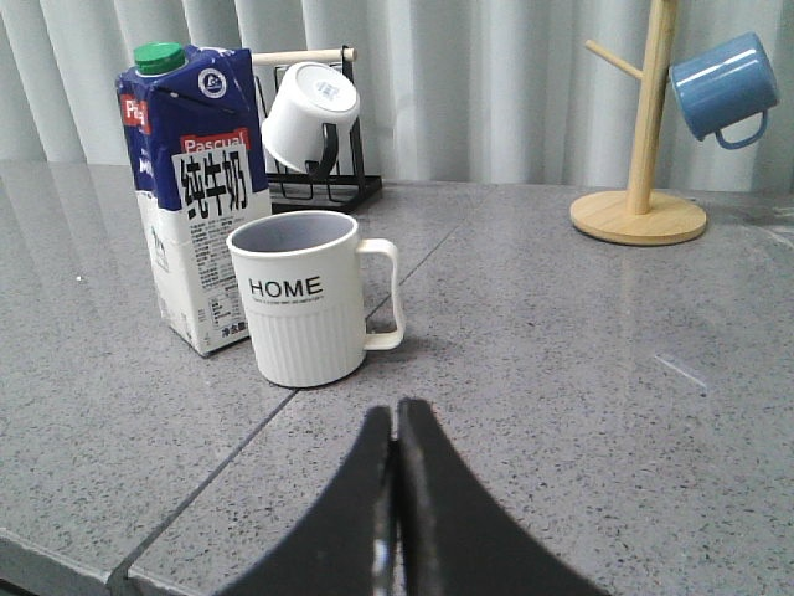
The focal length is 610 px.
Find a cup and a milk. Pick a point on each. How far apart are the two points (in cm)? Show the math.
Cup: pixel (307, 299), depth ≈ 36.8 cm
Milk: pixel (196, 191), depth ≈ 39.9 cm
Gap in the image plane ≈ 10.3 cm
Depth gap = 39.9 - 36.8 = 3.1 cm
Total distance = sqrt(gap in the image plane^2 + depth gap^2) = sqrt(10.3^2 + 3.1^2) = 10.8 cm
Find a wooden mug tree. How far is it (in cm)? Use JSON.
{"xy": [639, 211], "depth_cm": 60.6}
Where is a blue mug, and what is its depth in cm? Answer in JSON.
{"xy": [722, 85], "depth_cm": 52.5}
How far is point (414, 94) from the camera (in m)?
0.759
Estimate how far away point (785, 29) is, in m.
0.612
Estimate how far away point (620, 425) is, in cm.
34.4
